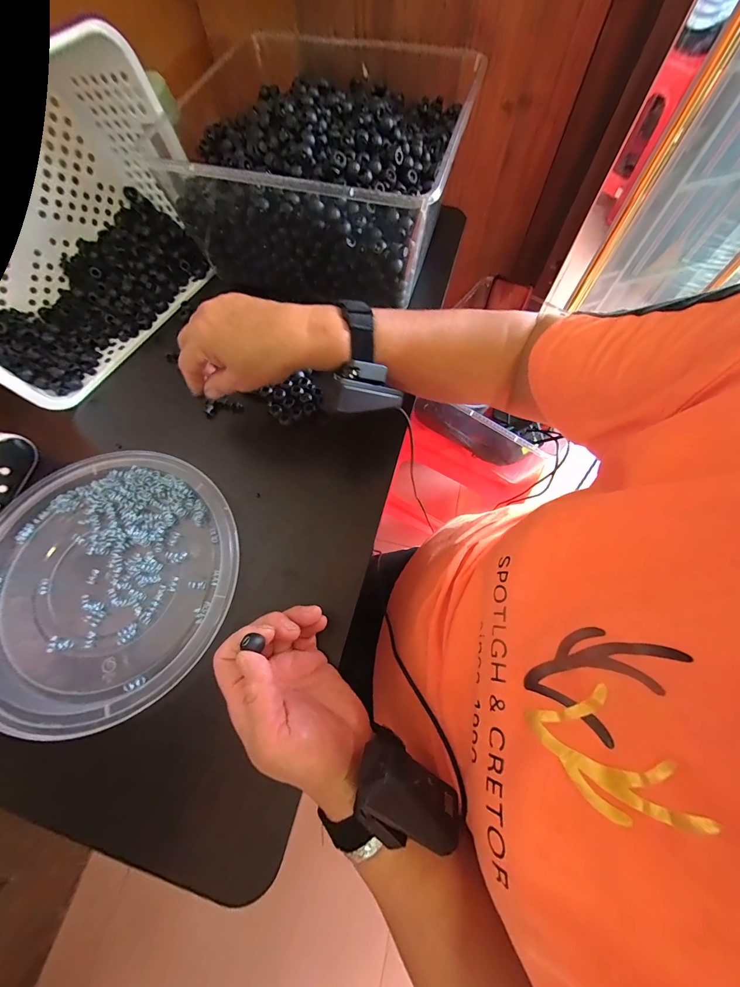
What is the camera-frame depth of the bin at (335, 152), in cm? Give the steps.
Opposite edges: (141, 142), (460, 142)
True size across the line of sight ≈ 39.0 cm
Apparent size = 460 − 141 = 319 px
Focal length ≈ 350 px
Depth = focal length × true size ÷ apparent size = 350 × 39.0 ÷ 319 = 42.8 cm
